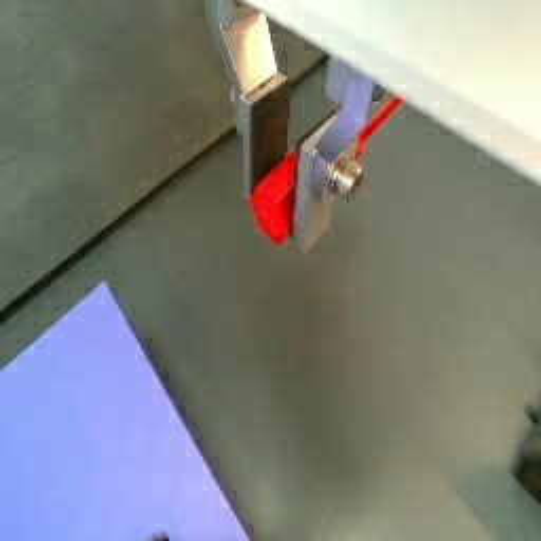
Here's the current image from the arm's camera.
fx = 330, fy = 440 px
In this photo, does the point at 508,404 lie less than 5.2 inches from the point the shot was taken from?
No
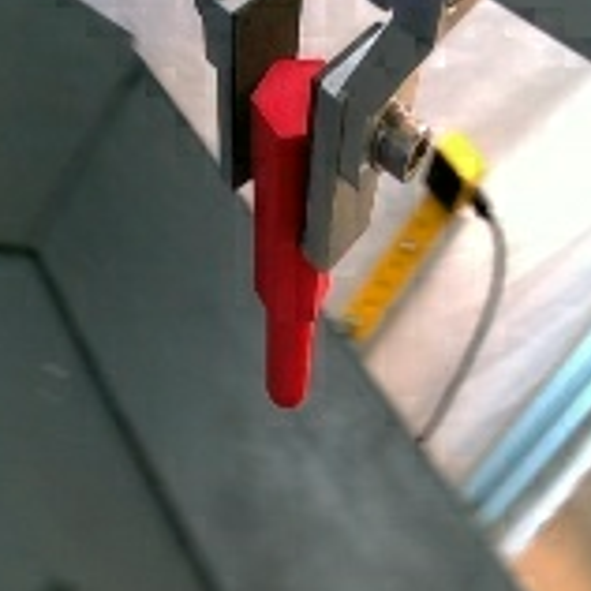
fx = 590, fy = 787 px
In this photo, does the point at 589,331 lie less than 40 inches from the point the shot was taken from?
Yes
